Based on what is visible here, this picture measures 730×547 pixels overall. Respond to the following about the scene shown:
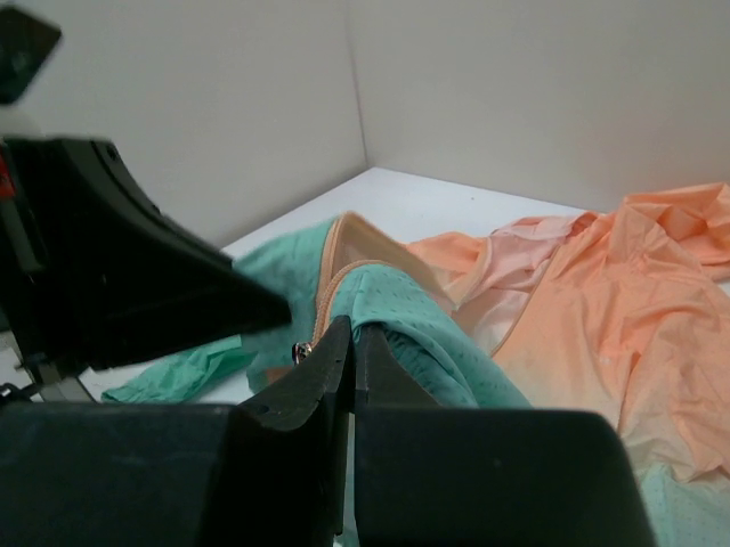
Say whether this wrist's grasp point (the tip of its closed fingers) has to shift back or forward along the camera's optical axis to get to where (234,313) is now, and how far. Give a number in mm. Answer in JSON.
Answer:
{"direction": "forward", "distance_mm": 65}

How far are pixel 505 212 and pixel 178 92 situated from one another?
0.553 m

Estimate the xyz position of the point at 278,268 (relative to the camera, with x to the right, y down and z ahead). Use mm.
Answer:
(-47, -1, 221)

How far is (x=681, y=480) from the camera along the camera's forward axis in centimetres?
34.2

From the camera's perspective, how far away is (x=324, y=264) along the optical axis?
0.207 meters

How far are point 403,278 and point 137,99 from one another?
63.4 centimetres

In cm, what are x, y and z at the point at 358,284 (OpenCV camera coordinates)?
(-0.6, 0.5, 15.8)

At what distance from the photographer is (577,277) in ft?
1.818

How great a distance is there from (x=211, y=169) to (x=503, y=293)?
517 mm

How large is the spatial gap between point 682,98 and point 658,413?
411 millimetres

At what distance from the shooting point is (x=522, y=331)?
50.5 centimetres

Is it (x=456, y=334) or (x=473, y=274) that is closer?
(x=456, y=334)

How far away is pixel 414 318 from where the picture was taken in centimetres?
14.6

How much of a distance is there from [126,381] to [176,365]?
0.071 m

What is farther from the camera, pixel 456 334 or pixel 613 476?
pixel 456 334

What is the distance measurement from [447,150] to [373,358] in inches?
31.62

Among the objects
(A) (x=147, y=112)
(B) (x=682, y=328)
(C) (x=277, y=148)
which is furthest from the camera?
(C) (x=277, y=148)

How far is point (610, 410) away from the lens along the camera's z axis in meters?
0.393

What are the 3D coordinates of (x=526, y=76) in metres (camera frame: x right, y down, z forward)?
(0.231, -0.296, 0.680)

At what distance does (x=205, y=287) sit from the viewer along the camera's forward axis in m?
0.207

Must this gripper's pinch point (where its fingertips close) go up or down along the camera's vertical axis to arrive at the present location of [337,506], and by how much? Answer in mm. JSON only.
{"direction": "down", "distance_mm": 17}

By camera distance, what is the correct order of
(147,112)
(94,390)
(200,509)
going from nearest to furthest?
(200,509)
(94,390)
(147,112)

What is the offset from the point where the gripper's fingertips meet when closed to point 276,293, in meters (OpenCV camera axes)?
(-0.042, -0.008, 0.070)

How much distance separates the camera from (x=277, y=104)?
31.82 inches

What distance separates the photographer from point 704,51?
1.717 ft

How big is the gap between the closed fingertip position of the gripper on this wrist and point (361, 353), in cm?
4.2

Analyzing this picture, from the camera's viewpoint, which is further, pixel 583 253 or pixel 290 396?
pixel 583 253
